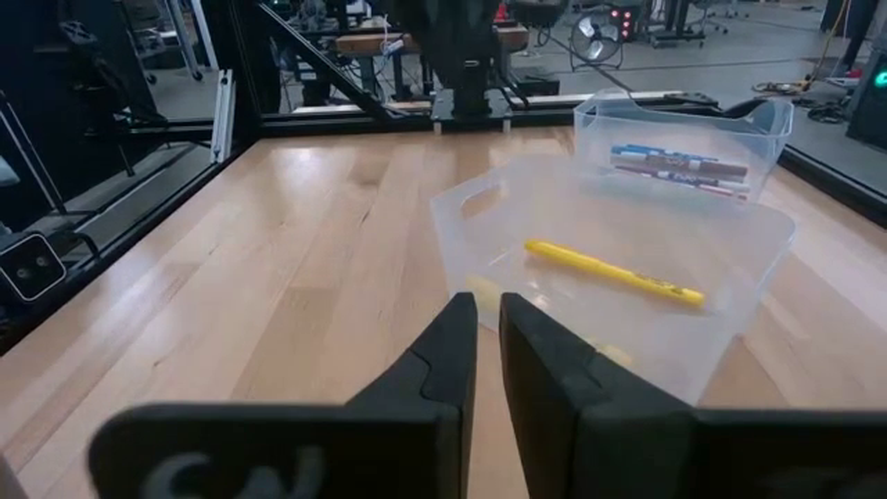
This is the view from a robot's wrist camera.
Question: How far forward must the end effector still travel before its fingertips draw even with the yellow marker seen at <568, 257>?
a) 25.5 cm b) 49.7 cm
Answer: a)

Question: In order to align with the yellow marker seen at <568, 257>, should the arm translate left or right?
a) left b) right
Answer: b)

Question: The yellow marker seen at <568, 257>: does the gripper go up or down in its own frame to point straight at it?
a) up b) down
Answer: b)

